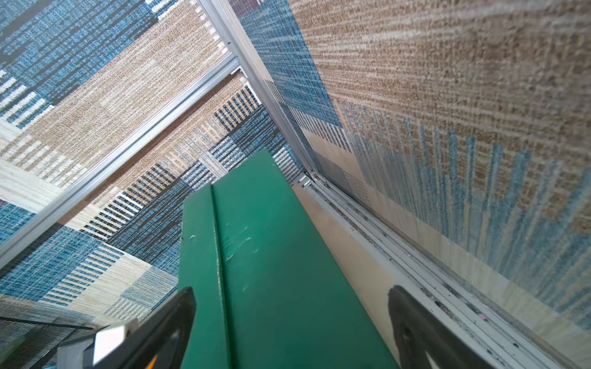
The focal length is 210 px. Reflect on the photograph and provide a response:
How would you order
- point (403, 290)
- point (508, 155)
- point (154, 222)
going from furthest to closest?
point (154, 222), point (508, 155), point (403, 290)

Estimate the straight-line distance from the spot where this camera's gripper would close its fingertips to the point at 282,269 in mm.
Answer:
45

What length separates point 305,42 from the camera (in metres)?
0.258

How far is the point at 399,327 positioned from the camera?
0.087 m

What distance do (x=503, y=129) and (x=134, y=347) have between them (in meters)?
0.219

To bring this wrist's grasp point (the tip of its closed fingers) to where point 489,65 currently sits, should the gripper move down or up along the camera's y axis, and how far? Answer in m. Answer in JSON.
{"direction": "up", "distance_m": 0.115}

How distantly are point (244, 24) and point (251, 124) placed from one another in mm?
248

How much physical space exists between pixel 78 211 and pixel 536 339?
893 millimetres

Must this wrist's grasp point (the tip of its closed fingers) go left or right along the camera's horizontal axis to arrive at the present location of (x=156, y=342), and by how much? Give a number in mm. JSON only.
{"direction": "left", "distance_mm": 46}

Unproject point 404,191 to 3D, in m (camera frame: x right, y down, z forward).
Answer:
(0.173, 0.012, 0.318)

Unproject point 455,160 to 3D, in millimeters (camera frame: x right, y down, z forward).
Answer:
(151, -19, 191)

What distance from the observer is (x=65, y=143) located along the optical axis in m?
0.432

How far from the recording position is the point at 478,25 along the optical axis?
11.3 cm

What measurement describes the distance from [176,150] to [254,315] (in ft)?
1.714

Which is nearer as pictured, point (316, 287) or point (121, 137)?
point (316, 287)

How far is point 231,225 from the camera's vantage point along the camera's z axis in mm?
186

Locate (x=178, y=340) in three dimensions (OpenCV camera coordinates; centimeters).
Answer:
(-4.6, 5.9, 8.4)

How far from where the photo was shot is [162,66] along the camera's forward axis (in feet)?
1.482

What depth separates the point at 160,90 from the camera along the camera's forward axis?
46.9 cm

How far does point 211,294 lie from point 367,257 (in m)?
0.376

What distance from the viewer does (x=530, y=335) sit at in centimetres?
29.7

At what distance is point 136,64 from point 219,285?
492 mm

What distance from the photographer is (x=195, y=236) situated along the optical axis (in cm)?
19.3

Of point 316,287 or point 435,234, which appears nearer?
point 316,287

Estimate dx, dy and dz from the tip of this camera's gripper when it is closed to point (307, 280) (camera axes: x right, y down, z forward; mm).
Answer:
(9, 5, 32)

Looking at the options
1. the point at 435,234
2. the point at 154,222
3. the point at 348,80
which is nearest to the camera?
the point at 348,80

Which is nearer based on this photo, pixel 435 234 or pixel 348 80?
pixel 348 80
